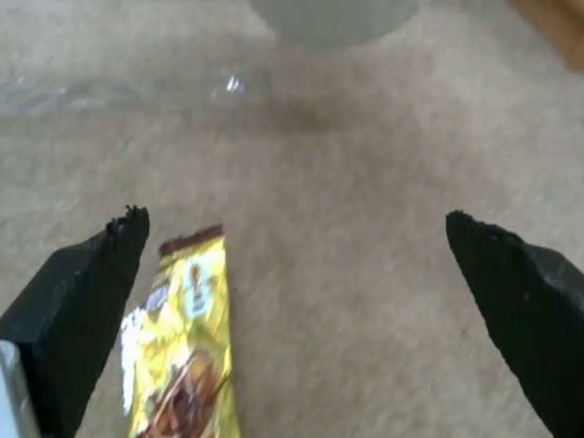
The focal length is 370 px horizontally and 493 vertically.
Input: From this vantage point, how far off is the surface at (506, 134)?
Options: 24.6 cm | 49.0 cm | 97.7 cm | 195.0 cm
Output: 49.0 cm
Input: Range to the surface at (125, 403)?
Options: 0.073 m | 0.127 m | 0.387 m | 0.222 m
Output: 0.222 m
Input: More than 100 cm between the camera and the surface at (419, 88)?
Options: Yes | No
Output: No
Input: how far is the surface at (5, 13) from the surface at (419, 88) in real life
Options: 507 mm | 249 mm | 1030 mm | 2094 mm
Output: 507 mm
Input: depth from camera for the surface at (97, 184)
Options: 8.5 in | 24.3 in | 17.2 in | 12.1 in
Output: 12.1 in
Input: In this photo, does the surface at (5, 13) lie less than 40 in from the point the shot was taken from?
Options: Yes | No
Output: Yes
